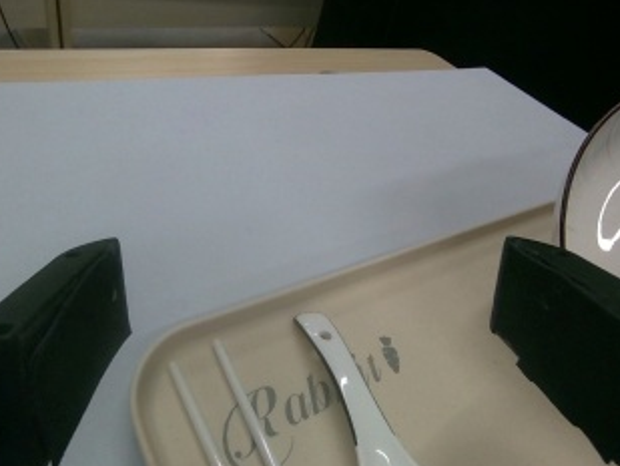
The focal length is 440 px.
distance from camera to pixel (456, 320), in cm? Approximately 25.7 cm.
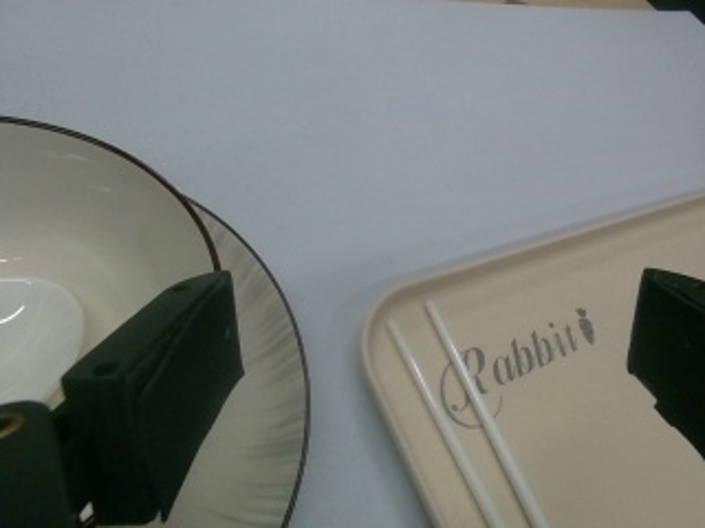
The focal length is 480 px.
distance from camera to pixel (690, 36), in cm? Approximately 50.5 cm.
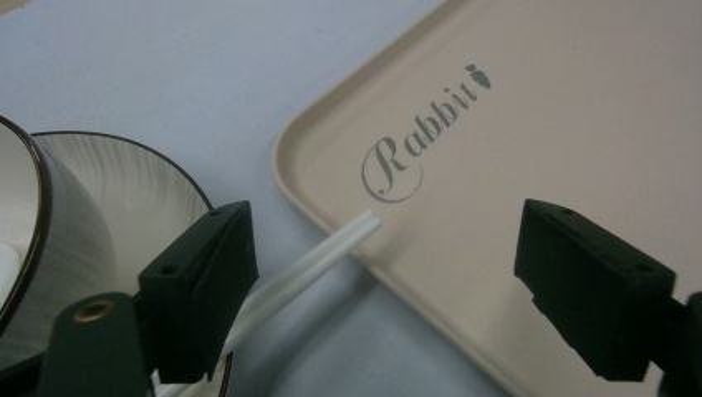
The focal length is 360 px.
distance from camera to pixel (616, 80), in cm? Approximately 19.4 cm.
